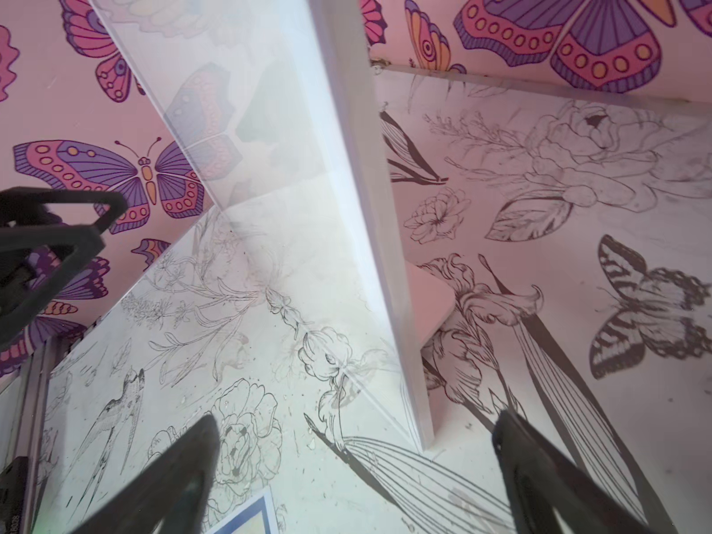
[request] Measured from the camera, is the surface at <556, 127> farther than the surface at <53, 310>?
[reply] nope
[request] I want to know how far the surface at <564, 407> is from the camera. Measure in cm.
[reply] around 18.6 centimeters
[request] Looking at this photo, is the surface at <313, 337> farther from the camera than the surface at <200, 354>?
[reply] nope
